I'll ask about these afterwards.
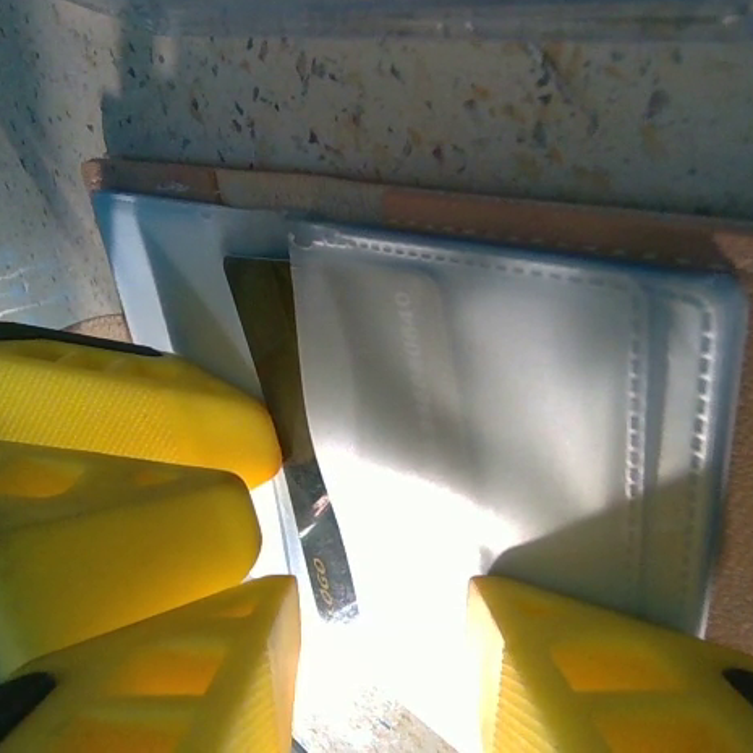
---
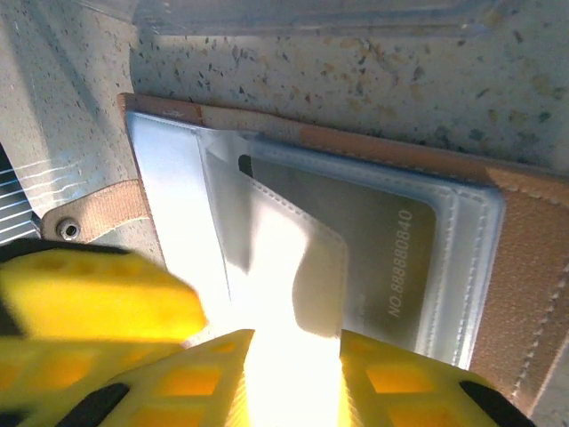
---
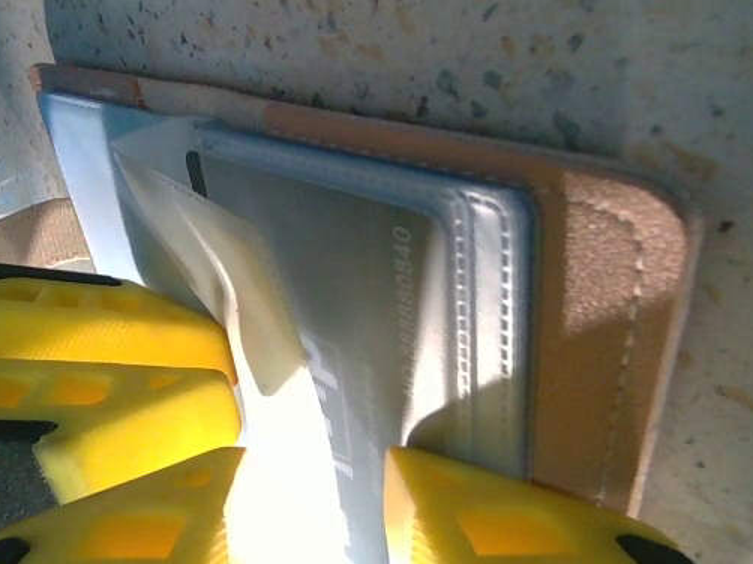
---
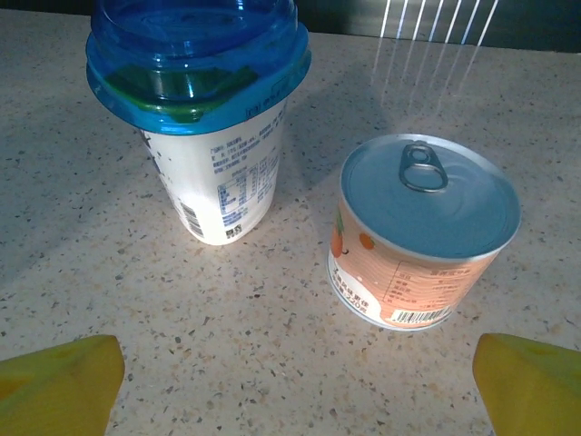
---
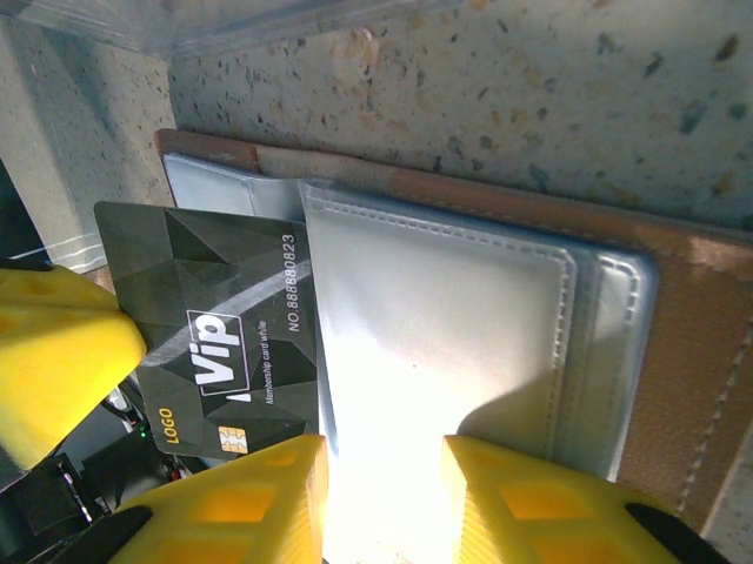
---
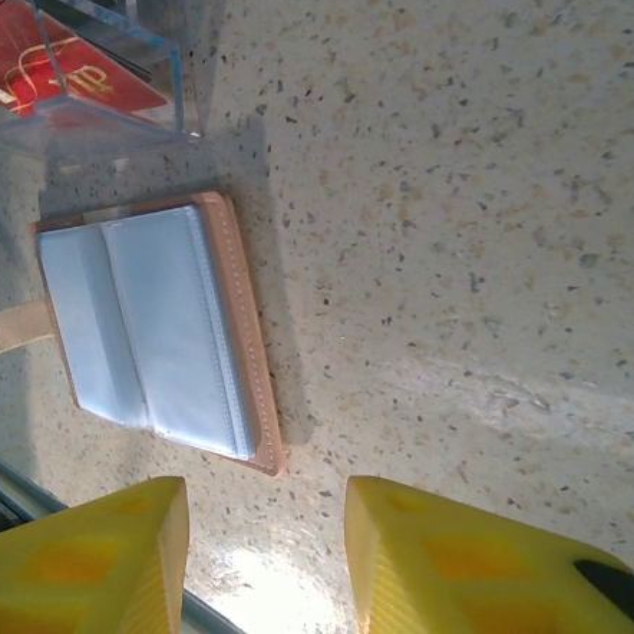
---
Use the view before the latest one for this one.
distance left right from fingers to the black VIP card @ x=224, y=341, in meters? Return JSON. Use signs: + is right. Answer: {"right_m": -0.042}
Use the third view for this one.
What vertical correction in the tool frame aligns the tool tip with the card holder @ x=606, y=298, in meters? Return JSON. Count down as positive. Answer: {"down_m": -0.042}
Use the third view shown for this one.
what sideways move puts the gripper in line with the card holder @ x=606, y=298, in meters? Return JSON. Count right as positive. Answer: {"right_m": 0.030}
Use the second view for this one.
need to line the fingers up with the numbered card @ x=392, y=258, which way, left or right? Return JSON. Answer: {"answer": "right"}
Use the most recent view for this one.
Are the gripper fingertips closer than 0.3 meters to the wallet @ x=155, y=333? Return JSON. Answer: {"answer": true}
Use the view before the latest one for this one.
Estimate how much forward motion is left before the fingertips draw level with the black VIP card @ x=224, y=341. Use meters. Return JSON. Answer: {"answer_m": 0.034}
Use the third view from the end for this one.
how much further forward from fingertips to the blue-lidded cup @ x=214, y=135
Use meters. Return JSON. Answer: {"answer_m": 0.067}
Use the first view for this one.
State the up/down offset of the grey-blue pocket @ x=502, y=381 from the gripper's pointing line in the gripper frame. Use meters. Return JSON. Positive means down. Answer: {"down_m": -0.038}
